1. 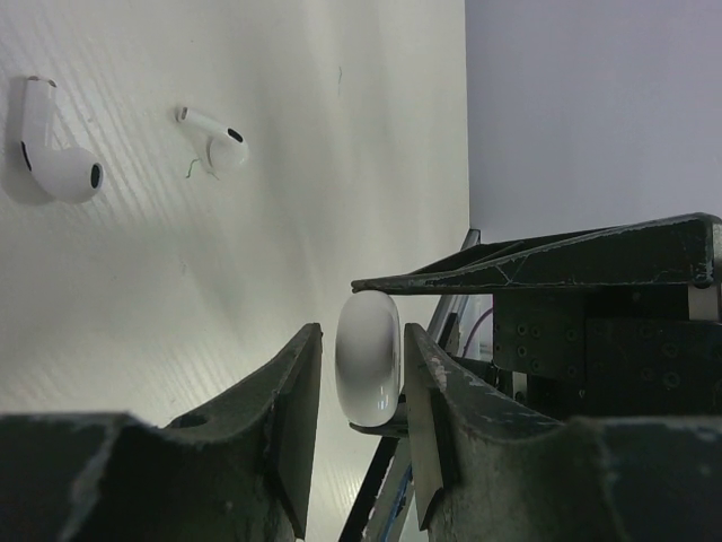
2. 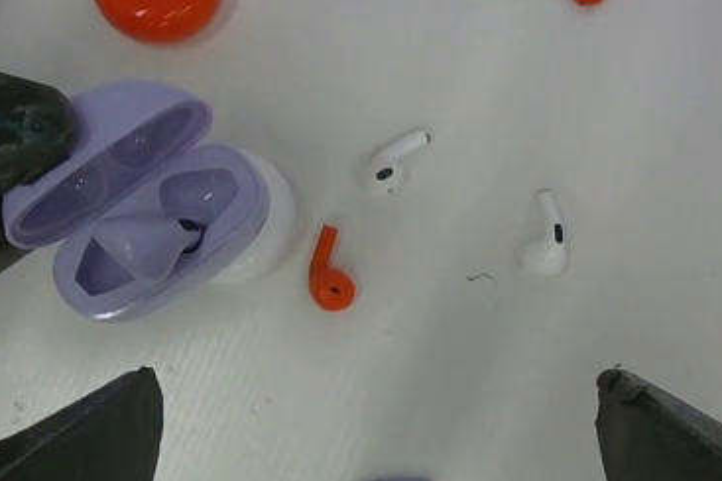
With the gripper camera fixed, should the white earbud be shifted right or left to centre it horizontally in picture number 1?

right

